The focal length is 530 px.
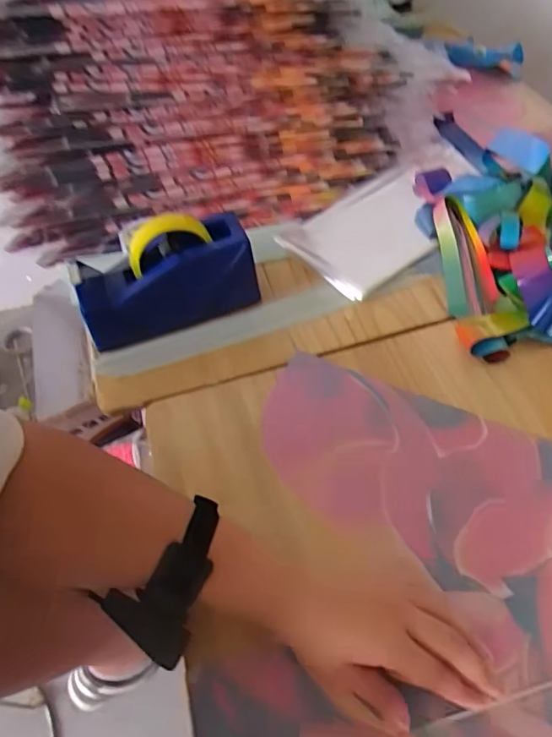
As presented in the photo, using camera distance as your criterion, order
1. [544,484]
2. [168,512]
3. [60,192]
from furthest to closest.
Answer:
1. [60,192]
2. [544,484]
3. [168,512]

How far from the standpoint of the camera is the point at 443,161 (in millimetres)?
772

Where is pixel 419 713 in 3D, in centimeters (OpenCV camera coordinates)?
(10.6, 25.6, 39.2)

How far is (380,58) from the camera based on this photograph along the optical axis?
0.781 metres

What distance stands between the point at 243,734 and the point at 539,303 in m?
0.534

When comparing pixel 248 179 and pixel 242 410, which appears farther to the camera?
pixel 248 179

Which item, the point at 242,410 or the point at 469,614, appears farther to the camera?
the point at 242,410

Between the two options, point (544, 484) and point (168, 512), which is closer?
point (168, 512)

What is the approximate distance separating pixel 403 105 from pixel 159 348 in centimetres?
53.8

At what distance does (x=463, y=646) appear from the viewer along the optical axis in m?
0.384

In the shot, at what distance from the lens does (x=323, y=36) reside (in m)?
0.762

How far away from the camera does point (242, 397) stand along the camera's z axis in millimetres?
580

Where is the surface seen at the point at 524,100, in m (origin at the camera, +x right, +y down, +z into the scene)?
(0.414, -0.446, 0.878)

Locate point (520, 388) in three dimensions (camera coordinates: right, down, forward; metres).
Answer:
(0.260, 0.021, 0.561)

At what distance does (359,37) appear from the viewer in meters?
0.795

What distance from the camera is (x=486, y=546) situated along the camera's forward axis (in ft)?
1.511

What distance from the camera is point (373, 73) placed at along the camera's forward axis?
75.3cm

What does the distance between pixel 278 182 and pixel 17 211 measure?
366mm

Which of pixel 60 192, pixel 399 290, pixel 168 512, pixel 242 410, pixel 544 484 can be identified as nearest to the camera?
pixel 168 512

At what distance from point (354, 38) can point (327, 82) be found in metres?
0.095

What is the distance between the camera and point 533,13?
1139 mm

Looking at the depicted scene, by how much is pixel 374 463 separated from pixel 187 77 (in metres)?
0.571

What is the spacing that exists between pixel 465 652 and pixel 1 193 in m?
0.765
